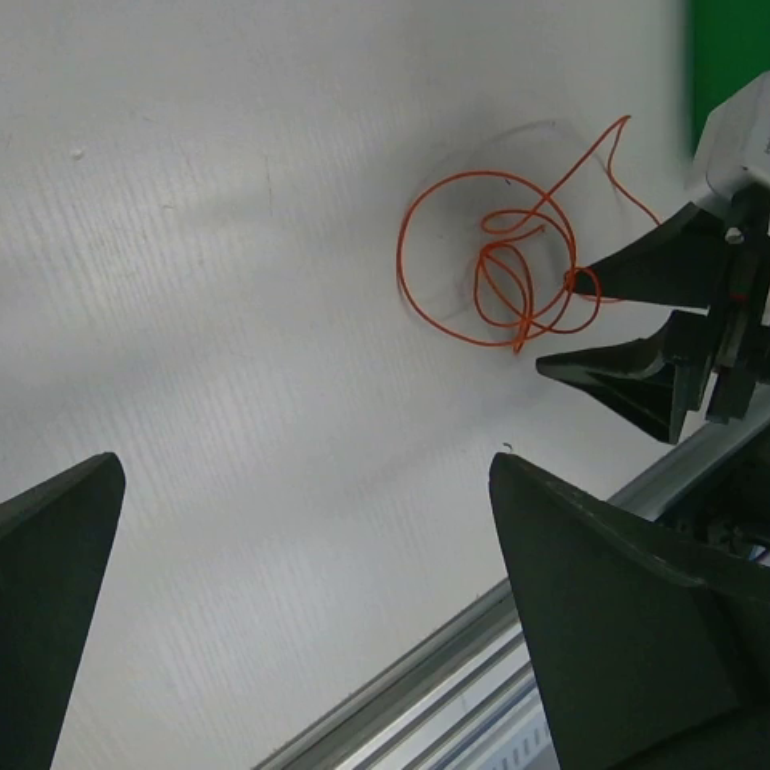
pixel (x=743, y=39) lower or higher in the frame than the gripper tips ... Higher.
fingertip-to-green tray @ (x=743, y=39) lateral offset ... Right by 25.7 cm.
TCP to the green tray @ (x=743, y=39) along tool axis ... 31.5 cm.
